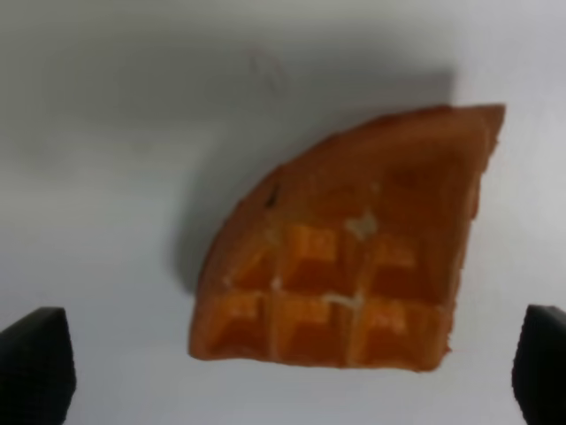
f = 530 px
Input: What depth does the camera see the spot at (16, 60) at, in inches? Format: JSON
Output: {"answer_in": 6.7}
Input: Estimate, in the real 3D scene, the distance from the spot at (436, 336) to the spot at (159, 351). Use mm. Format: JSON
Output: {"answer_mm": 104}
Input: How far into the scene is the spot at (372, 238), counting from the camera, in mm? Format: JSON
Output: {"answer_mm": 145}
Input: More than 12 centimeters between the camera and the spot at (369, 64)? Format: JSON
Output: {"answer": true}
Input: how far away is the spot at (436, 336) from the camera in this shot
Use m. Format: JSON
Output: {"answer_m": 0.155}
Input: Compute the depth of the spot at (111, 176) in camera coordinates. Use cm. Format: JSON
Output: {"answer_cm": 18.0}
